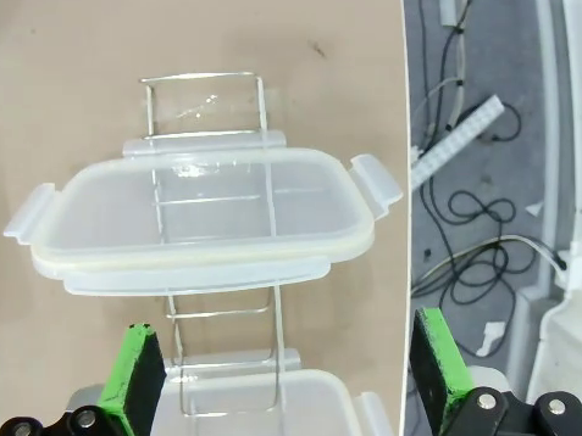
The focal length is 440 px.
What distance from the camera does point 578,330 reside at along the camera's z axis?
127.3 centimetres

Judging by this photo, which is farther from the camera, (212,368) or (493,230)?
(493,230)

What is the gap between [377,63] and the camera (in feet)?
1.145

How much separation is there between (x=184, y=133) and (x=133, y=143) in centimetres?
4.2

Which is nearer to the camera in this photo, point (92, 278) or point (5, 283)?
point (92, 278)

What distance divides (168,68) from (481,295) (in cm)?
141.7

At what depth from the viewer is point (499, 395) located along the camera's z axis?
8.9 centimetres

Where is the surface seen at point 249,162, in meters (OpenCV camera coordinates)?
(-0.032, -0.043, 0.343)

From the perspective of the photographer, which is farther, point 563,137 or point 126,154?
point 563,137

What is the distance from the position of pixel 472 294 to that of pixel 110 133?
140.3 centimetres

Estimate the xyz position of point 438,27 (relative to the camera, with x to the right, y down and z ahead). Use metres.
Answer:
(0.465, -0.609, 1.265)

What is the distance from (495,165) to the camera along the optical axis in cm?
137.1

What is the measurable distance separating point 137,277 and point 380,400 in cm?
29.3

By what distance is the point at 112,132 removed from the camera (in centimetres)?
33.3

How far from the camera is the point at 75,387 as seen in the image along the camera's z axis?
0.365 m

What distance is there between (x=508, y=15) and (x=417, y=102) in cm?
48.7

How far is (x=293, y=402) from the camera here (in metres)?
0.390

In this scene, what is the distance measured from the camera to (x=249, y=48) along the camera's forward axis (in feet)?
1.099

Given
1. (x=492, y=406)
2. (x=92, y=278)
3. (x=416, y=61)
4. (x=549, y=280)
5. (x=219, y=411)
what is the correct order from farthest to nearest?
1. (x=549, y=280)
2. (x=416, y=61)
3. (x=219, y=411)
4. (x=92, y=278)
5. (x=492, y=406)

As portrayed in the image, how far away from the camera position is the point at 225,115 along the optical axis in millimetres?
342

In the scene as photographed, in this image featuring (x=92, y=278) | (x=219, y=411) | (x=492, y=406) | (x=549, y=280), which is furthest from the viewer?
(x=549, y=280)

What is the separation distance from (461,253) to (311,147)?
121.1 centimetres

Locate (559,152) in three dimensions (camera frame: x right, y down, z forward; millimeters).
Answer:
(952, -238, 1364)
